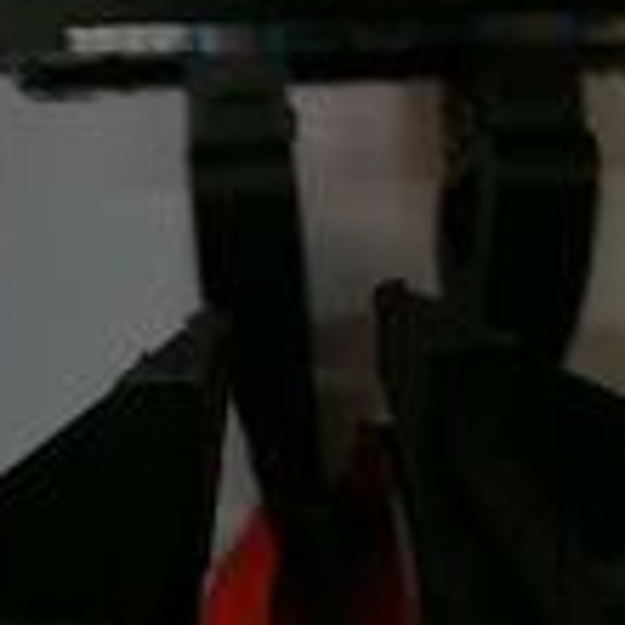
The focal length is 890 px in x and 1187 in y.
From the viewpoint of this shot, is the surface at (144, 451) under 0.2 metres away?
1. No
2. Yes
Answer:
2
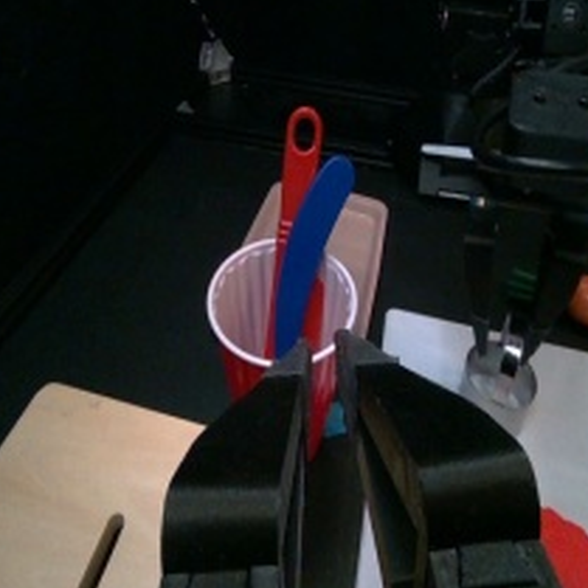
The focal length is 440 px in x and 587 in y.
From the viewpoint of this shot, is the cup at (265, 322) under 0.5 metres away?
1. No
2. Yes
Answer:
2
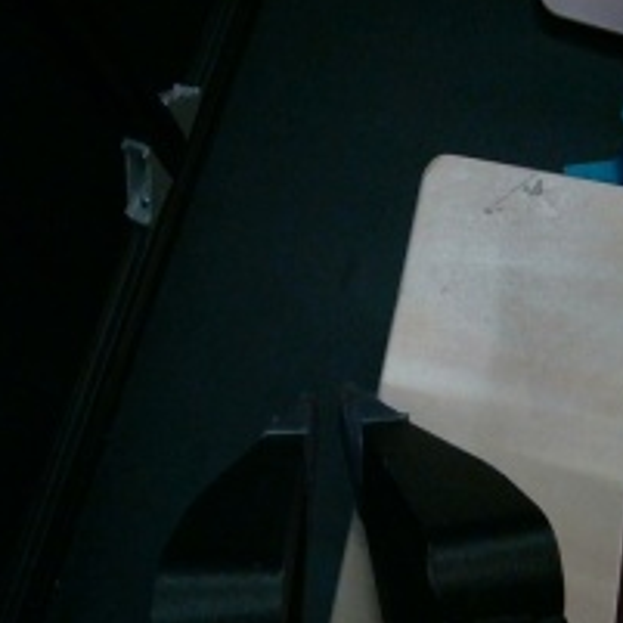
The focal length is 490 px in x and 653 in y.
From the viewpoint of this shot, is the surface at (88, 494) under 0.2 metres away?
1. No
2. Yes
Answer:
1
